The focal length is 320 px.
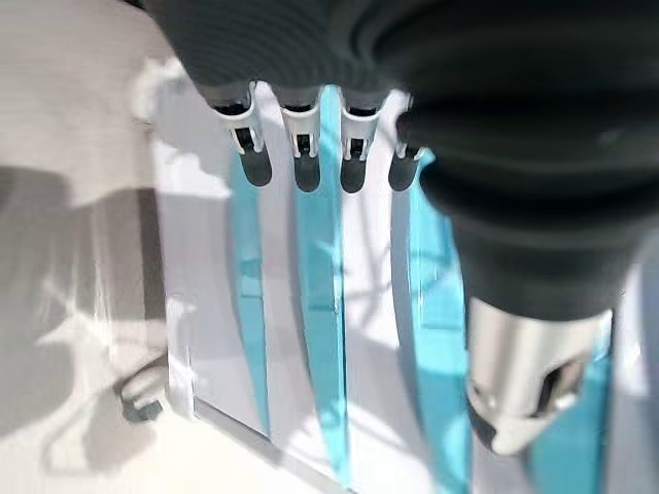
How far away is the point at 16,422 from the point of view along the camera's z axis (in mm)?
538

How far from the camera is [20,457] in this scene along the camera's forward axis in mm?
540
